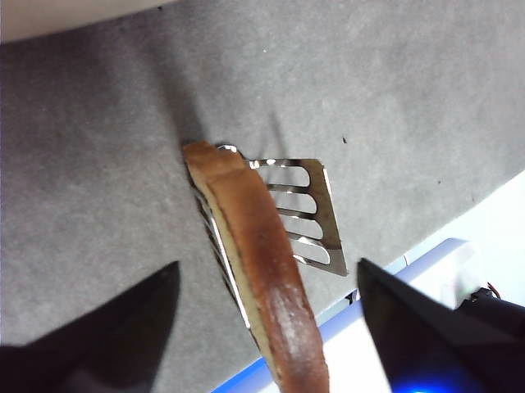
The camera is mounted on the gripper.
Right now, the bread near (285, 332) is 0.6 inches from the gripper tips.
